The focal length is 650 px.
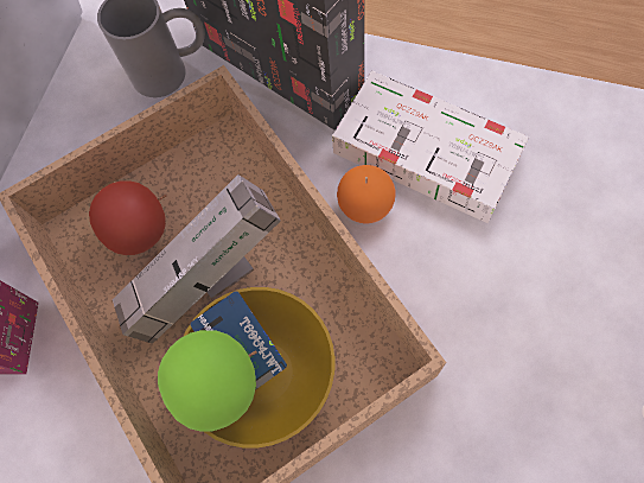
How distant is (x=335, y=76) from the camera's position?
0.65 m

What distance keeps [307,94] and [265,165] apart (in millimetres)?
91

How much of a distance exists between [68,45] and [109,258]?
0.29 metres

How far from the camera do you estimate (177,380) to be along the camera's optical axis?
0.52m

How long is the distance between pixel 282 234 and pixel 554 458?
1.130 feet

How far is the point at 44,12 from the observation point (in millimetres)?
712

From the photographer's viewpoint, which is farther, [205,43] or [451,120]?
[205,43]

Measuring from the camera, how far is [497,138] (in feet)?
2.22

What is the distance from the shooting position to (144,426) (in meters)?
0.59

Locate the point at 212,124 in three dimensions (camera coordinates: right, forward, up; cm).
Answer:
(-12.4, 74.4, 13.4)

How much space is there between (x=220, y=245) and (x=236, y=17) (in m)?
0.25

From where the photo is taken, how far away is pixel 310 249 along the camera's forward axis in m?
0.68

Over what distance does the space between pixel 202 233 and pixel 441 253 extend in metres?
0.25

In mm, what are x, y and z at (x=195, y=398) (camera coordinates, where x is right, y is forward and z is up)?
(-100, 514, -123)

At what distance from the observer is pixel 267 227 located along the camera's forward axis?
0.60 meters

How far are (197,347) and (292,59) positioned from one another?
31.0cm

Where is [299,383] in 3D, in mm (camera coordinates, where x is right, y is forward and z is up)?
(-22, 629, -137)

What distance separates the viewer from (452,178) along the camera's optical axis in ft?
2.17

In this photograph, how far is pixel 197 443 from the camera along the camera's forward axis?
620 millimetres
